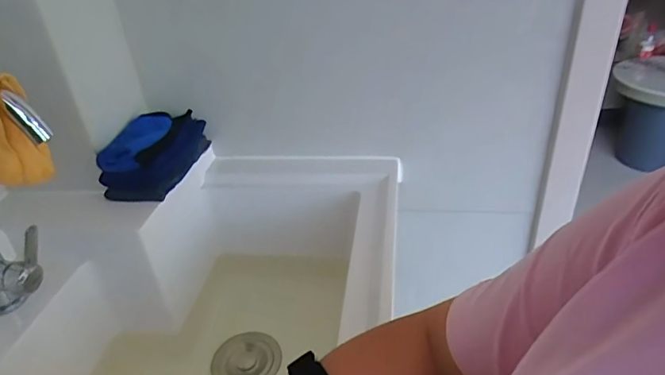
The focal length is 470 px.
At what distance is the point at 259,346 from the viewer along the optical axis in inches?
30.62

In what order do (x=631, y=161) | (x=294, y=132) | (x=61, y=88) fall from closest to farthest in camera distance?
(x=61, y=88) → (x=294, y=132) → (x=631, y=161)

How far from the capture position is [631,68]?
2318mm

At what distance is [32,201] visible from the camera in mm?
713

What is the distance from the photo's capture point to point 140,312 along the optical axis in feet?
2.34

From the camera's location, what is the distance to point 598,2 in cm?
63.3

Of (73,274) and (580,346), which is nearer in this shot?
(580,346)

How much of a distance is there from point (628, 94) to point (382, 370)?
95.23 inches

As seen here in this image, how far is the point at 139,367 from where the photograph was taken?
711mm

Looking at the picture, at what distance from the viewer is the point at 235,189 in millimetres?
852

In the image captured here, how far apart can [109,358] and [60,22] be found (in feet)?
1.68

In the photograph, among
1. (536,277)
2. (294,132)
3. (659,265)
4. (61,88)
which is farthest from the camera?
(294,132)

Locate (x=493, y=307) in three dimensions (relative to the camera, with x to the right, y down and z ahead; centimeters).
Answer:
(9.7, 7.2, 28.3)

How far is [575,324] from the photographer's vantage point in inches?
8.14

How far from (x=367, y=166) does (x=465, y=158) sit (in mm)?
654

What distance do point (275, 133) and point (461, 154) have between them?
2.395 feet

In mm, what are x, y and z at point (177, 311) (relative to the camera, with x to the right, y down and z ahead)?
(-238, 190, 726)

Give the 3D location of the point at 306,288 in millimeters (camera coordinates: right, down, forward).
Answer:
(-50, 194, 913)

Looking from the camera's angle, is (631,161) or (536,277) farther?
(631,161)

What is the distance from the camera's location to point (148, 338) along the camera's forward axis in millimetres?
721

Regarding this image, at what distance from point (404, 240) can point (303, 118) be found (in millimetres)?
320

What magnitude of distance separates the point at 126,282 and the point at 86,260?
0.214 ft
